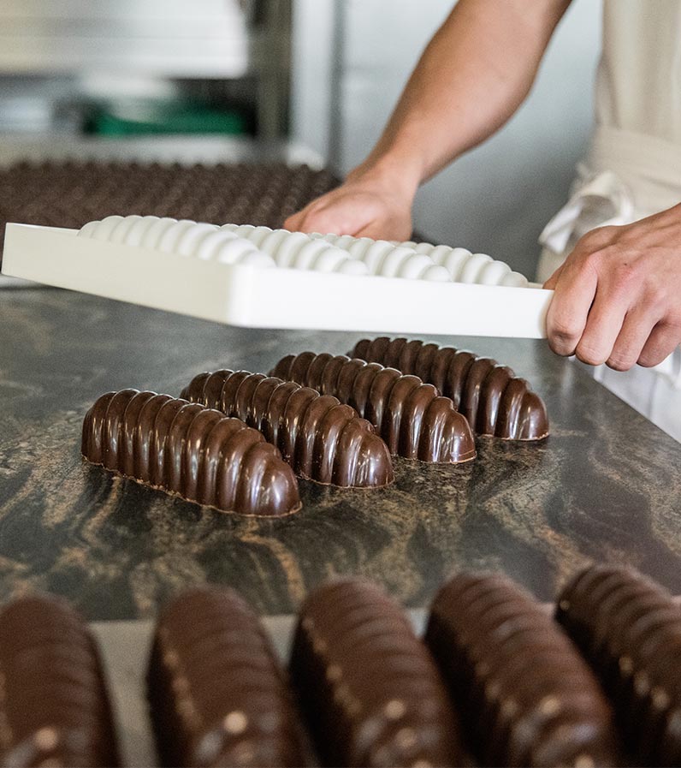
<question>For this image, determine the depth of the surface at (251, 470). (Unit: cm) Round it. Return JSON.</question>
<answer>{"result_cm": 90}</answer>
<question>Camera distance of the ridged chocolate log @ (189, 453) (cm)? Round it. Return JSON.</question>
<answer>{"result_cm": 92}</answer>
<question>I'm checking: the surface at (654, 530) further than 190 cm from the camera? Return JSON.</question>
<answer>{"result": false}</answer>
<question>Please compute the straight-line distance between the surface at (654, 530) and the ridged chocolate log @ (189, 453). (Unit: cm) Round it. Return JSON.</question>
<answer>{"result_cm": 26}</answer>
